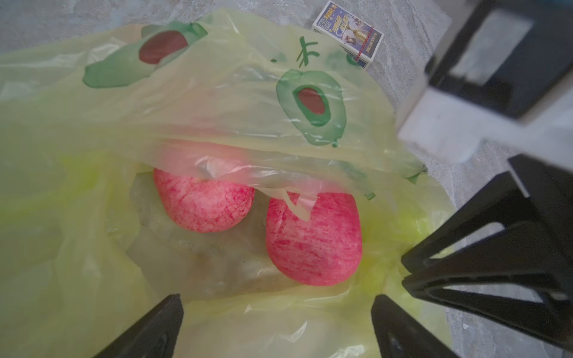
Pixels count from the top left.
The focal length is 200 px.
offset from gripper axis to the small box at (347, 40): right 0.090 m, up 0.130 m
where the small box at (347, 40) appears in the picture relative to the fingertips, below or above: above
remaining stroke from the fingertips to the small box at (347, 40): 0.254 m
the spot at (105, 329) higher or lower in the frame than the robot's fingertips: lower
